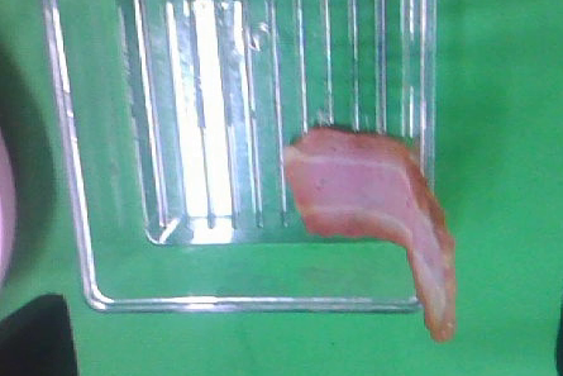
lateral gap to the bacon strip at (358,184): 2.6 cm to the right
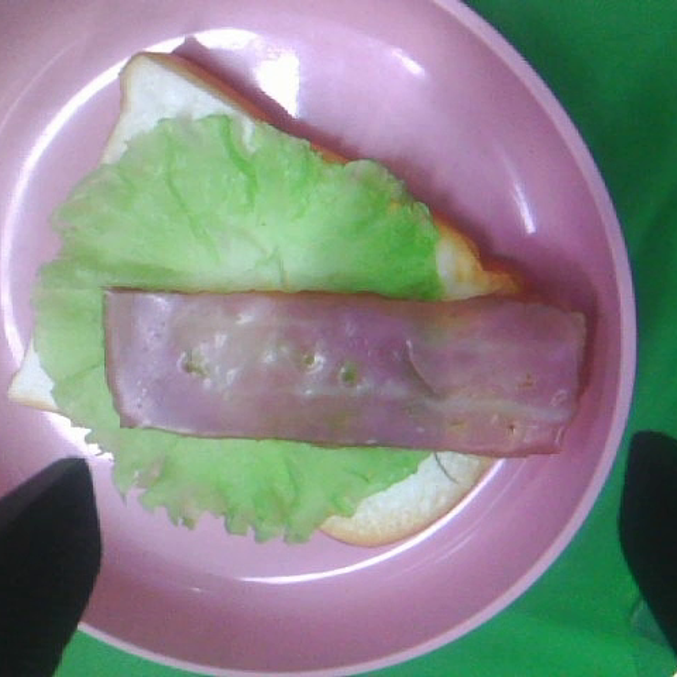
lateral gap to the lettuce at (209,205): 3.3 cm to the left
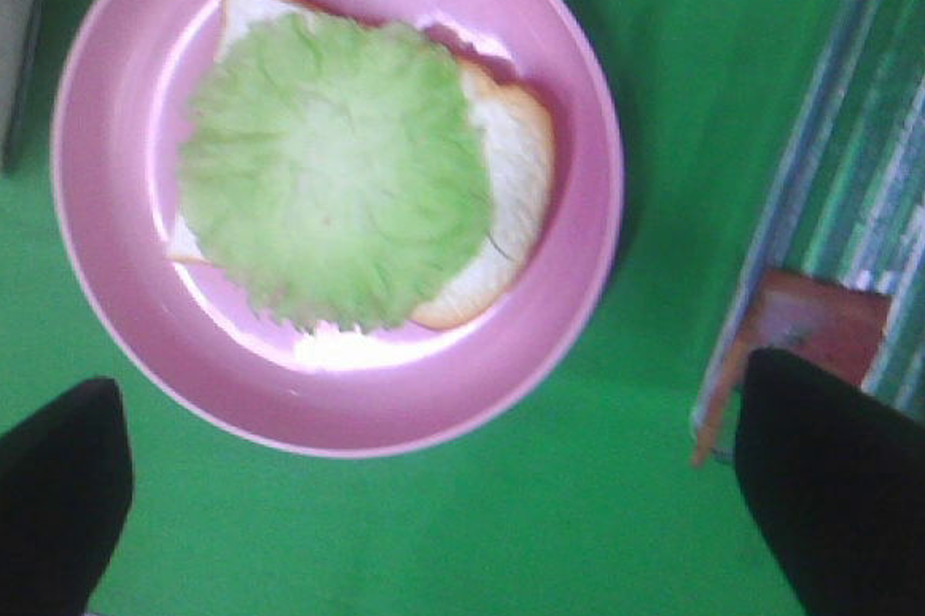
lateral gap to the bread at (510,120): 3.4 cm to the right
